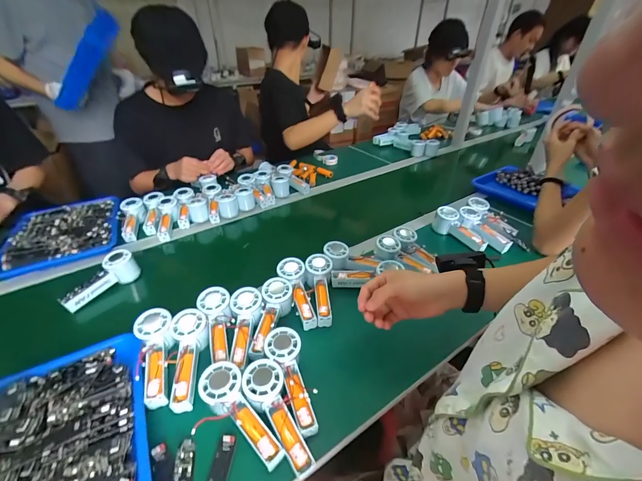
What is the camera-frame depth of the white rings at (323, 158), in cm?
128.1
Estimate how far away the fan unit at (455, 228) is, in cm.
76.9
